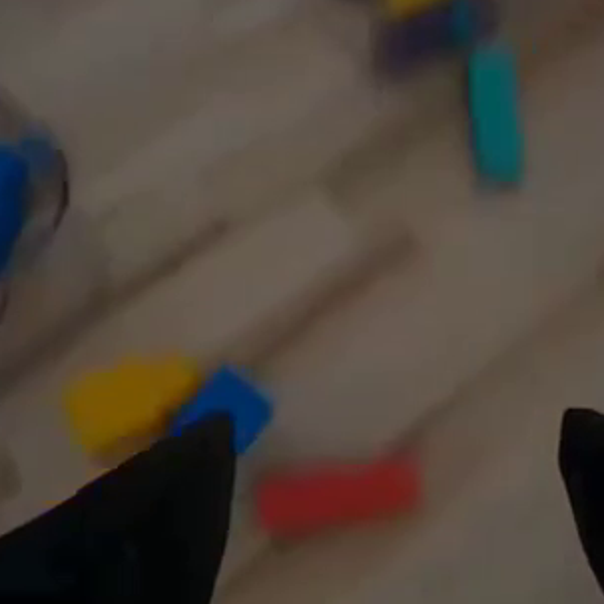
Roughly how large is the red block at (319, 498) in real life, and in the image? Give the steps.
Physical size ≈ 7.8 cm
Endpoints: (257, 511), (420, 479)
Size in the image = √((420 − 257)² + (511 − 479)²) = 166 px
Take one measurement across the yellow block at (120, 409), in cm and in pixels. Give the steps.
Physical size ≈ 5.9 cm
Endpoints: (73, 426), (201, 381)
Size in the image = √((201 − 73)² + (426 − 381)²) = 136 px
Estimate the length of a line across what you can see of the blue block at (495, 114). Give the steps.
Physical size ≈ 2.7 cm
Endpoints: (472, 116), (520, 112)
Size in the image = √((520 − 472)² + (116 − 112)²) = 48 px
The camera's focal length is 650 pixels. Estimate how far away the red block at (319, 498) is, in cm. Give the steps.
Distance from the camera = focal length × physical size ÷ size in the image = 650 × 7.8 ÷ 166 = 30.5 cm
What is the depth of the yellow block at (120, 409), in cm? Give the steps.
Distance from the camera = focal length × physical size ÷ size in the image = 650 × 5.9 ÷ 136 = 28.2 cm
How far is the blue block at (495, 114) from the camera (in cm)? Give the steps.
Distance from the camera = focal length × physical size ÷ size in the image = 650 × 2.7 ÷ 48 = 36.6 cm
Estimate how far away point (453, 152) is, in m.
0.367
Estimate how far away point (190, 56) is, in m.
0.362
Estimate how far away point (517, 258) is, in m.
0.358
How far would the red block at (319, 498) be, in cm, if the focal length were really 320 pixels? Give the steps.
Distance from the camera = focal length × physical size ÷ size in the image = 320 × 7.8 ÷ 166 = 15.0 cm
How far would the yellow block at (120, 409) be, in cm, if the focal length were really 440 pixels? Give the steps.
Distance from the camera = focal length × physical size ÷ size in the image = 440 × 5.9 ÷ 136 = 19.1 cm
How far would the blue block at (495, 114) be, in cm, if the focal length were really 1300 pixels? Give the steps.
Distance from the camera = focal length × physical size ÷ size in the image = 1300 × 2.7 ÷ 48 = 73.1 cm
